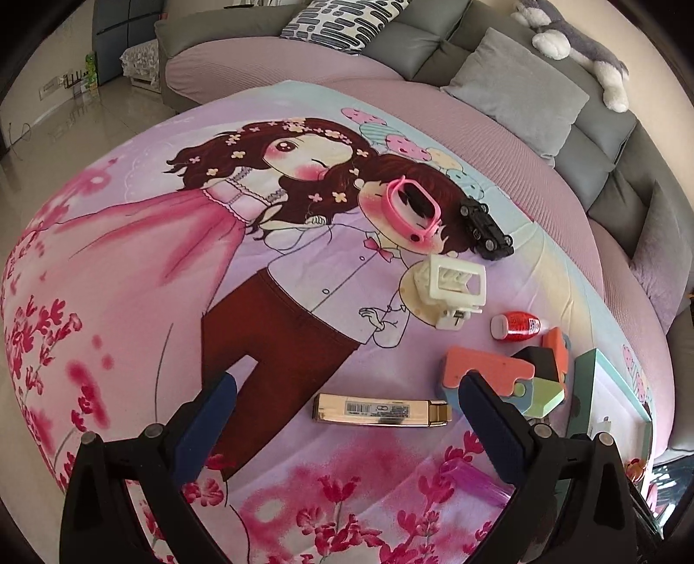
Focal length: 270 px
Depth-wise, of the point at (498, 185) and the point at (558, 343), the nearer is the point at (558, 343).
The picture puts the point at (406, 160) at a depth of 268 millimetres.
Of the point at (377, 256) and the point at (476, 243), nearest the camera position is the point at (377, 256).
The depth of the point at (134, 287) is 135 millimetres.
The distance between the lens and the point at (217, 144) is 213 millimetres.
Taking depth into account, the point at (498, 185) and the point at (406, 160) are 194 millimetres apart.
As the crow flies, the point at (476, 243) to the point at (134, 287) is 288 millimetres.
